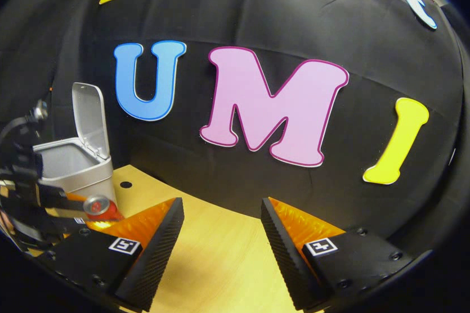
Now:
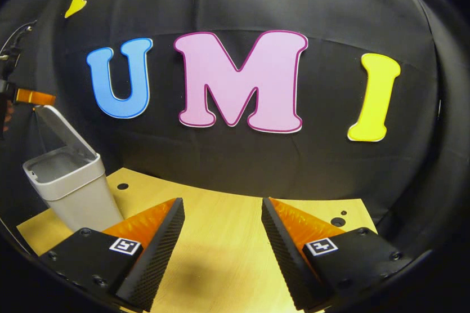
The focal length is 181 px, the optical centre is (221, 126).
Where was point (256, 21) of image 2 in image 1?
[299, 45]
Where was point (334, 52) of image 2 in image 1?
[371, 92]
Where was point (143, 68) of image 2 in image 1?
[172, 73]
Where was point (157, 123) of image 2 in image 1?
[176, 131]
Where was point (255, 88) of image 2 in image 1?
[285, 118]
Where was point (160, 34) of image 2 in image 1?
[196, 41]
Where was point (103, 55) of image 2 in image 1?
[132, 51]
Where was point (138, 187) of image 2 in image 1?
[143, 188]
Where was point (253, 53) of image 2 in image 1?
[291, 80]
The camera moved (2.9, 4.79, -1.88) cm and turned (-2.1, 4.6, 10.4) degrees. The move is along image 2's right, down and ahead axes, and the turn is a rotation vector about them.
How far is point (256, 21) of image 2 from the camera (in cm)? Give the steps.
Same point in image 1: (299, 45)
Lens distortion: too large to triangulate
Depth by eye: about 41.3 cm
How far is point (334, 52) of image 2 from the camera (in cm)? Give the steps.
Same point in image 1: (371, 92)
Lens distortion: too large to triangulate
Depth by eye: about 38.7 cm
